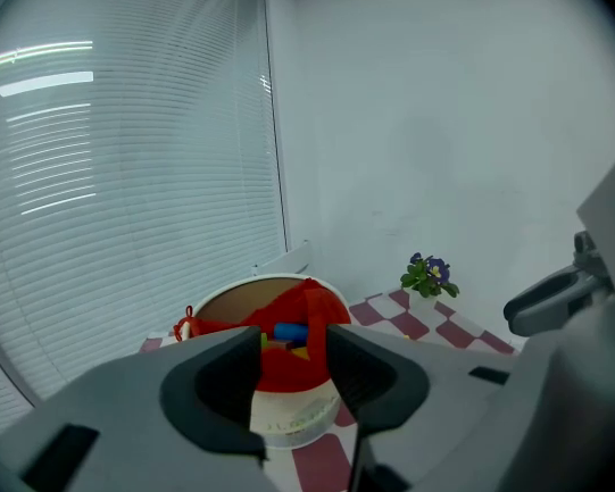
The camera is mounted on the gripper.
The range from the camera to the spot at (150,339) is 31.8 cm.
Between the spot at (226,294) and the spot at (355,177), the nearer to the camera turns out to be the spot at (226,294).
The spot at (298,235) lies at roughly 80.2 cm from the camera.
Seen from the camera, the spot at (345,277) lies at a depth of 97.3 cm.
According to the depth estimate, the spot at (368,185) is 77.1 cm from the camera.
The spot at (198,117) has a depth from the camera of 39.7 cm.
